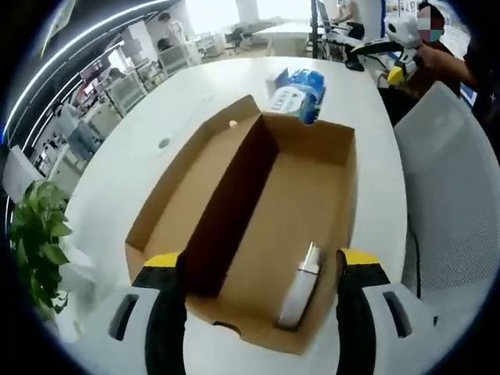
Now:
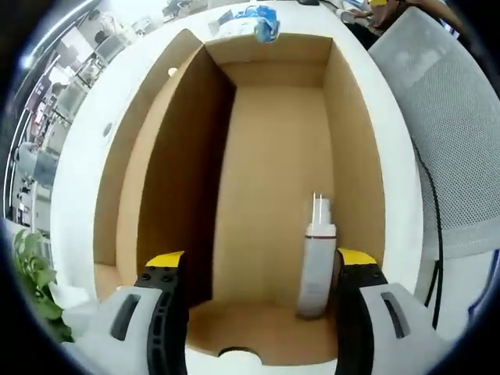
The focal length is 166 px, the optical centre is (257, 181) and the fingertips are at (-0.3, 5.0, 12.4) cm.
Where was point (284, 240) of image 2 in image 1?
[282, 269]
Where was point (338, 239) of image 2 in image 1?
[318, 276]
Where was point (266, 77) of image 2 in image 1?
[303, 148]
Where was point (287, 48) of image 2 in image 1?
[320, 131]
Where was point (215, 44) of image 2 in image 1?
[269, 116]
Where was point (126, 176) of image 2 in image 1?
[175, 191]
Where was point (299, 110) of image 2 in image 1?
[320, 182]
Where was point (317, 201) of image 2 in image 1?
[312, 247]
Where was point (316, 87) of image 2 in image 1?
[339, 164]
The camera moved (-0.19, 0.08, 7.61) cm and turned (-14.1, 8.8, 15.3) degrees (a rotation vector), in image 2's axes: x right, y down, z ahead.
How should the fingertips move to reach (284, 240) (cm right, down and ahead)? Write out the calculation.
Match in image 1: (282, 269)
Lens distortion: too large to triangulate
Depth ≈ 15.7 cm
Right of the camera ≈ 2.8 cm
Down from the camera ≈ 5.9 cm
Offset = (right, down, depth) - fingertips = (2.8, 5.9, 15.7) - (-0.3, 5.0, 12.4) = (3.1, 0.9, 3.3) cm
Would closing now pinch that exact spot? no
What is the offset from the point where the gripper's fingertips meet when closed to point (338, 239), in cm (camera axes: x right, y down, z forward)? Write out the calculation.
Match in image 1: (318, 276)
Lens distortion: too large to triangulate
Depth ≈ 14.3 cm
Right of the camera ≈ 8.1 cm
Down from the camera ≈ 5.7 cm
Offset = (right, down, depth) - fingertips = (8.1, 5.7, 14.3) - (-0.3, 5.0, 12.4) = (8.4, 0.7, 1.9) cm
Would closing now pinch that exact spot? no
